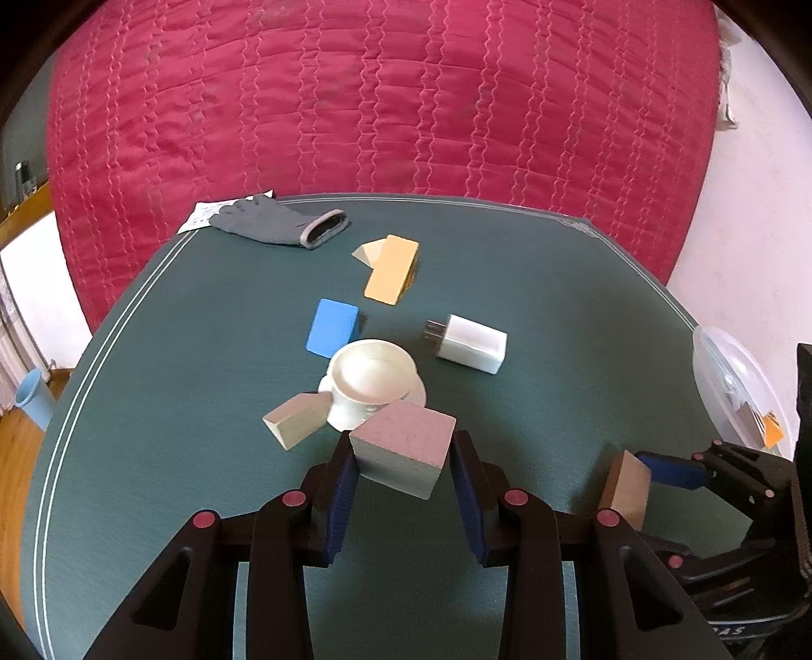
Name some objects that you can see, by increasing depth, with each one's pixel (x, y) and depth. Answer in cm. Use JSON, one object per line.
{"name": "beige wooden block", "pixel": [403, 447], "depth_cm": 10.0}
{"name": "beige wooden block", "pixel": [302, 415], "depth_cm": 15.5}
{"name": "white cup", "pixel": [364, 376], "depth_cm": 17.5}
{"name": "white power adapter", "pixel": [462, 340], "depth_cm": 20.4}
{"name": "blue block", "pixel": [335, 324], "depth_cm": 21.0}
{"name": "yellow wooden block", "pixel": [392, 272], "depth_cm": 25.9}
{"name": "beige wooden block", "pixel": [368, 253], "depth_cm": 29.6}
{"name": "gray glove", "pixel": [260, 218], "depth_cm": 33.7}

